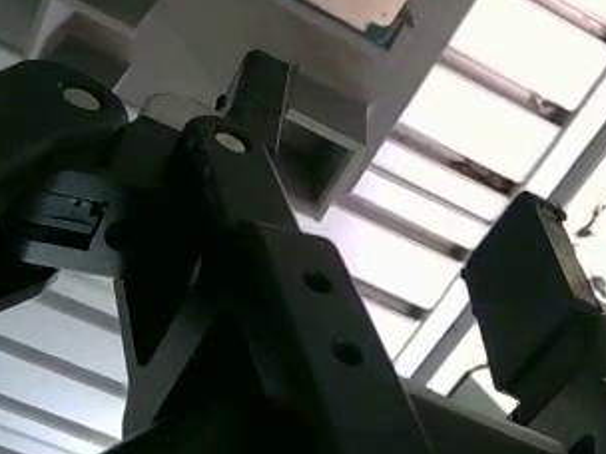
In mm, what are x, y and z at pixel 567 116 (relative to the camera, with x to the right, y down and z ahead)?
(113, -47, 332)

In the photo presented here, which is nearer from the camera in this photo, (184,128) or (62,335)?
(184,128)

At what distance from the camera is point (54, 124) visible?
3.86 inches

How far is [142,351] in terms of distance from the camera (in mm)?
107

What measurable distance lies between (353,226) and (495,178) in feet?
0.222

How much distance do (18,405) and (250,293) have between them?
0.390 metres

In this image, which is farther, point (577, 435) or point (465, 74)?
point (465, 74)

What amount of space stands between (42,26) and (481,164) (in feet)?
0.615

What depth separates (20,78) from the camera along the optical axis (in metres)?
0.104

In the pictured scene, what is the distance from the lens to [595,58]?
12.46 inches

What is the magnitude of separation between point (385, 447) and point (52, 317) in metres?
0.359

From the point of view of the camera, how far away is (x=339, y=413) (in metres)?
0.072

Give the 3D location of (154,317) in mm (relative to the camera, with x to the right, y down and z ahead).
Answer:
(-20, 12, 107)

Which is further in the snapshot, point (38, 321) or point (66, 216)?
point (38, 321)

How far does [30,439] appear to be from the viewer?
450 mm

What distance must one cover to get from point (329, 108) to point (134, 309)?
208mm

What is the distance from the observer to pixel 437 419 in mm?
86

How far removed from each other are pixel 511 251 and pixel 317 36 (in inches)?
7.46

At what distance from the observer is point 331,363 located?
77mm

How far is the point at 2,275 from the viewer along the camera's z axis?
102mm

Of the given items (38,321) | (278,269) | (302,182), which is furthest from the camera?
(38,321)

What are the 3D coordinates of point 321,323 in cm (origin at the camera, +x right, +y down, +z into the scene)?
(0.2, 1.0, 8.1)

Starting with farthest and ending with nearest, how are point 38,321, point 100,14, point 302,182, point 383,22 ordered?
point 38,321, point 302,182, point 383,22, point 100,14
